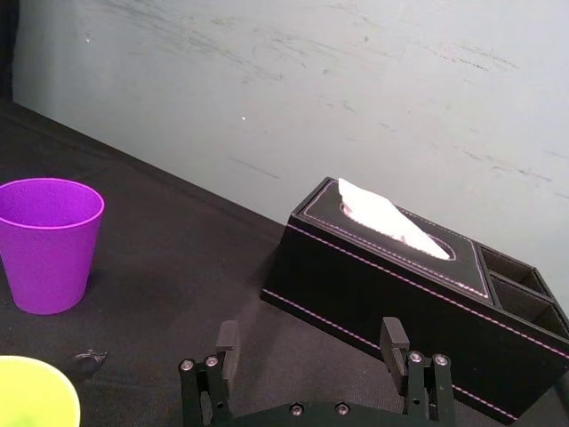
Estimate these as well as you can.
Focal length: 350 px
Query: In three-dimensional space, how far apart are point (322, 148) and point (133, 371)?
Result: 52.3 cm
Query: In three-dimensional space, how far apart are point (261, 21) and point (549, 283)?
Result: 70.0 cm
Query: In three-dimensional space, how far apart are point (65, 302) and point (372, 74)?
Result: 55.3 cm
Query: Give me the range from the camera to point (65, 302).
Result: 24.9 cm
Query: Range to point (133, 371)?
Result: 23.2 cm
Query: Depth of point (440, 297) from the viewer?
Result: 26.8 cm
